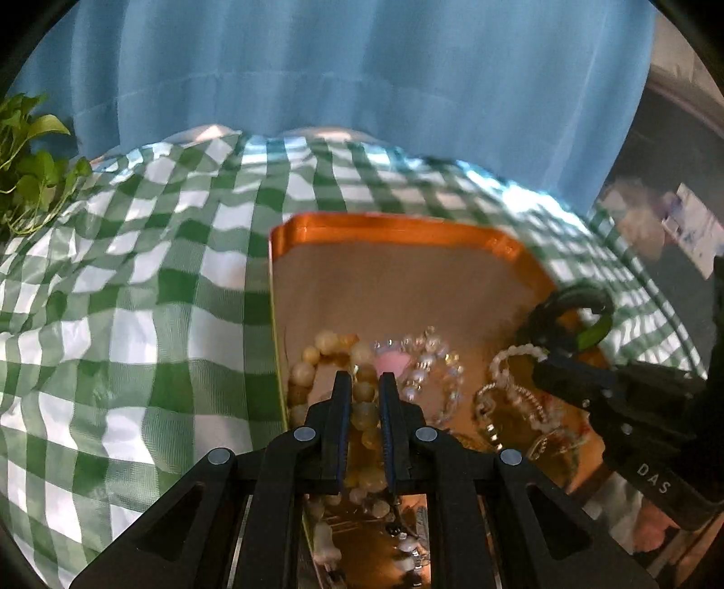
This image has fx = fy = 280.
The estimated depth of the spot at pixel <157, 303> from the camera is 0.124 m.
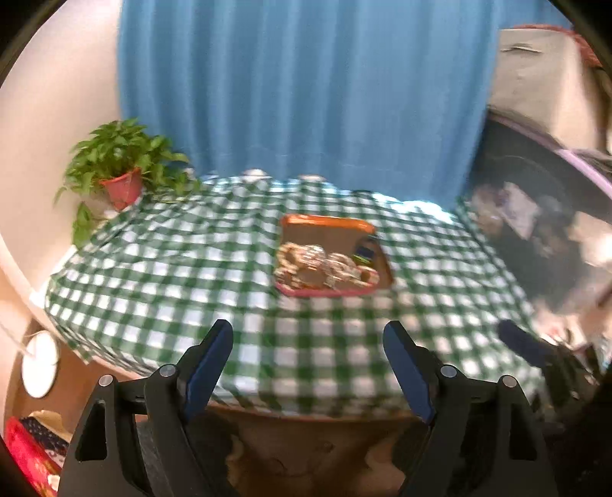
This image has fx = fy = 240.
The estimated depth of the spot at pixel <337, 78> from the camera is 0.530 m.
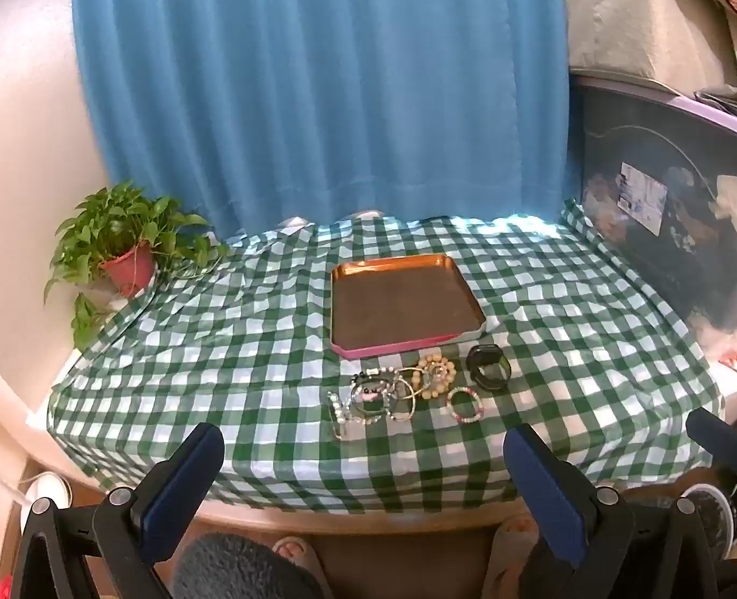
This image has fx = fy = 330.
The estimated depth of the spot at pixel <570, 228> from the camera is 0.778 m.
